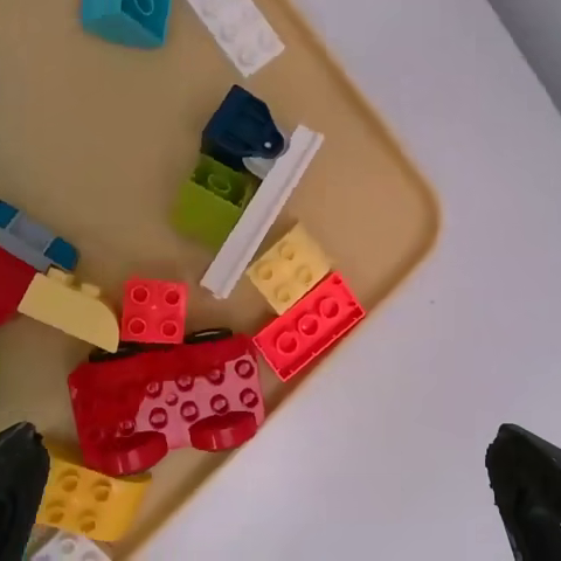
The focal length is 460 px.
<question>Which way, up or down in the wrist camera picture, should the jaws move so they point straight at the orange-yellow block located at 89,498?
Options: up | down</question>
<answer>down</answer>
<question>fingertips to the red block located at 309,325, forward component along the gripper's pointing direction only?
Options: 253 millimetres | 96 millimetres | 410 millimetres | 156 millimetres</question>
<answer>156 millimetres</answer>
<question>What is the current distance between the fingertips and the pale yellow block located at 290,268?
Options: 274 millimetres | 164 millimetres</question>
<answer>164 millimetres</answer>
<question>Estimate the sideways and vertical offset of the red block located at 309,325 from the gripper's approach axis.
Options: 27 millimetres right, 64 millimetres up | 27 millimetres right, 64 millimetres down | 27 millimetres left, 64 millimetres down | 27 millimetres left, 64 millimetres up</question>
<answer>27 millimetres right, 64 millimetres down</answer>
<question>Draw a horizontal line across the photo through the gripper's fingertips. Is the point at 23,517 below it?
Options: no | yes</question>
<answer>yes</answer>
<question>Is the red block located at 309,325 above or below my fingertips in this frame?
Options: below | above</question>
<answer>above</answer>
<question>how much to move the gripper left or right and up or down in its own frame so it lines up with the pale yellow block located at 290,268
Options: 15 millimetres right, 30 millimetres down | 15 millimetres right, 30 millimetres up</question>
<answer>15 millimetres right, 30 millimetres down</answer>
